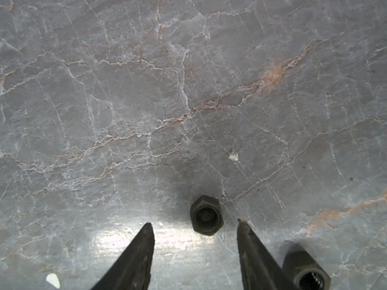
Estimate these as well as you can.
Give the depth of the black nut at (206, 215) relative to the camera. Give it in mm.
115 mm
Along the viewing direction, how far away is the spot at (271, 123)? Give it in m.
0.113 m
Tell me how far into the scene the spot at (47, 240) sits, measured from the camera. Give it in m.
0.128 m
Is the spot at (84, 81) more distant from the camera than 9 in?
no
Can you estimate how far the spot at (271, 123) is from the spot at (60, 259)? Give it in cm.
18.3 cm
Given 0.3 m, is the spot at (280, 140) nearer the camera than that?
yes
